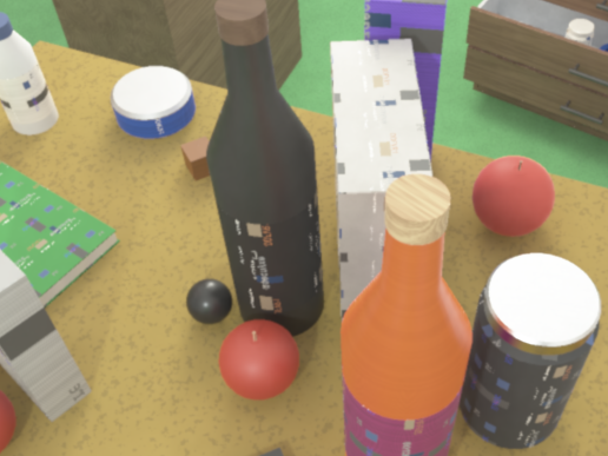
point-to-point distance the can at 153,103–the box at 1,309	13.9 inches
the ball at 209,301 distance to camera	25.7 inches
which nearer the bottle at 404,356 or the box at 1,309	The bottle
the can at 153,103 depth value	32.4 inches
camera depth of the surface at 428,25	24.1 inches
